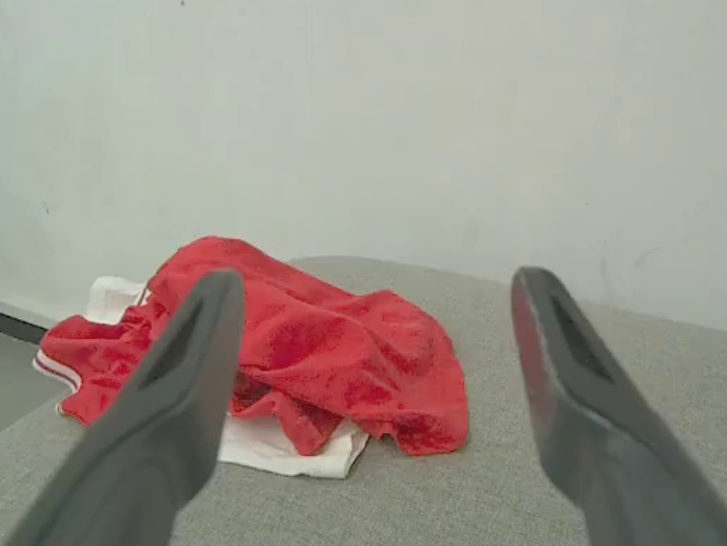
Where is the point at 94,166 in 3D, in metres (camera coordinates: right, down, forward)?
(-0.371, -0.147, 0.972)

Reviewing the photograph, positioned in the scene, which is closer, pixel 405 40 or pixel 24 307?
pixel 405 40

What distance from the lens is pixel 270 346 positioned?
37.8cm

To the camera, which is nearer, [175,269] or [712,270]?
[175,269]

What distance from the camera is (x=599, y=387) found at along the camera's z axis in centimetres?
7.8

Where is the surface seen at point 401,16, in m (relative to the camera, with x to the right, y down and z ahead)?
(0.037, -0.255, 0.671)

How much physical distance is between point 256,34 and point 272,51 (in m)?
0.03

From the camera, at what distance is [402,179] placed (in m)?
0.75

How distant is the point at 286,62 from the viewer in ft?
2.48

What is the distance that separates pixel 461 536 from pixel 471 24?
48.0cm

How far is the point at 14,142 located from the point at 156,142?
0.28m

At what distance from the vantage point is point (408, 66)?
0.69 meters

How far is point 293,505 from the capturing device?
1.133 ft

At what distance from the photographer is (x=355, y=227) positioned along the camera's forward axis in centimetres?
80.5

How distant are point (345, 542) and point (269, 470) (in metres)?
0.06

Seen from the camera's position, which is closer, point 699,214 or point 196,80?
point 699,214

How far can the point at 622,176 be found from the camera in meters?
0.64
